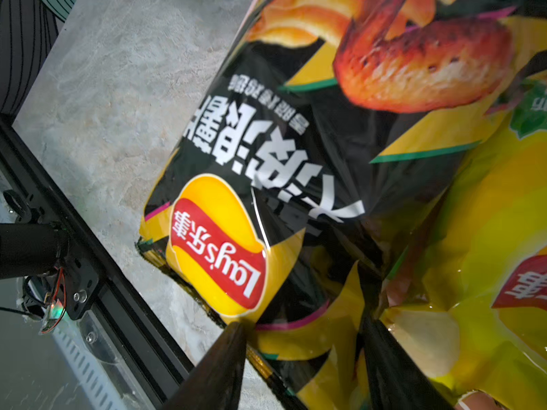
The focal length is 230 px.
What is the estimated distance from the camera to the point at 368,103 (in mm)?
78

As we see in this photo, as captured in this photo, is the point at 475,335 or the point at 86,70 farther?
the point at 86,70

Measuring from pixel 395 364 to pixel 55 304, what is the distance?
41.1 cm

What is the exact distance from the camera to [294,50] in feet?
0.287

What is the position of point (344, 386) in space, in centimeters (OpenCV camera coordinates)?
(2.6, 6.1, 8.1)

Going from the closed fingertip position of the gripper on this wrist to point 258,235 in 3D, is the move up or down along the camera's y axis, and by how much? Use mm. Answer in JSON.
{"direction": "up", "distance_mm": 39}

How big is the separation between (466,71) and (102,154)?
1.371 feet

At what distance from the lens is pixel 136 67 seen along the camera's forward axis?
34.7cm

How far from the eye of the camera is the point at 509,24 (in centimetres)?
6.4

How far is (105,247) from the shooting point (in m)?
0.334

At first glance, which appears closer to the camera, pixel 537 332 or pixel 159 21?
pixel 537 332

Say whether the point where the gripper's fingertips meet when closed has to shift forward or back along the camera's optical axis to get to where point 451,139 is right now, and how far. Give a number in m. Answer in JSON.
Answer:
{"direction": "back", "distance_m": 0.021}

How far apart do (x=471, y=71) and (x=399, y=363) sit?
90 millimetres

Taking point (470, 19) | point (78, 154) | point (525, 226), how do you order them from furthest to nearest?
1. point (78, 154)
2. point (525, 226)
3. point (470, 19)

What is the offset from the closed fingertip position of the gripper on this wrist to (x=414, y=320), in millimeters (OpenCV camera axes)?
(70, 13, 30)

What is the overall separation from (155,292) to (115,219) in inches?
4.42

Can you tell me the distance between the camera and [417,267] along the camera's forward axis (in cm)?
13.4

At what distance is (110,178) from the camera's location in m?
0.344

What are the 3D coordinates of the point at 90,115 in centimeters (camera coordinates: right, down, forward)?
(-26.8, -12.4, 37.5)

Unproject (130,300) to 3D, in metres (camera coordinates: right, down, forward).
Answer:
(-0.171, 0.109, 0.305)

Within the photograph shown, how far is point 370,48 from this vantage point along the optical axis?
7.6cm

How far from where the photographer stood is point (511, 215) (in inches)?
4.05

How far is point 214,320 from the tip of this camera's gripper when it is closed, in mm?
38

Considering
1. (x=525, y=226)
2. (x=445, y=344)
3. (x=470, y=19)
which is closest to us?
(x=470, y=19)

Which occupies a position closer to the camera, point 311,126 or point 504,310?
point 311,126

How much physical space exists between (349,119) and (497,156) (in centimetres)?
10.3

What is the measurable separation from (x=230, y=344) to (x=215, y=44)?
30.2cm
